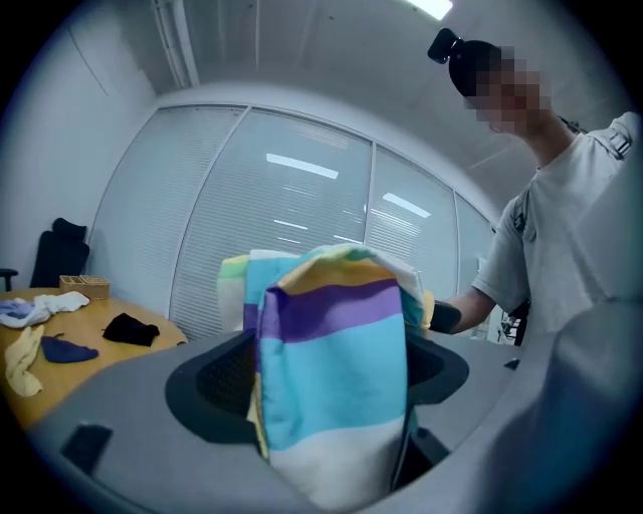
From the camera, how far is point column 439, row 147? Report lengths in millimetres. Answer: about 1452 mm
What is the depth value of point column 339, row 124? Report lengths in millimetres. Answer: about 1043 mm
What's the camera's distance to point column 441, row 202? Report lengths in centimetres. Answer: about 125.8 cm
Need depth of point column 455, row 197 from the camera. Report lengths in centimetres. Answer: about 135.5 cm
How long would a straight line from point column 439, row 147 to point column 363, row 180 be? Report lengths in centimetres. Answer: about 158.3 cm
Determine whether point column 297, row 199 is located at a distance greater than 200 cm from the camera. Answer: no
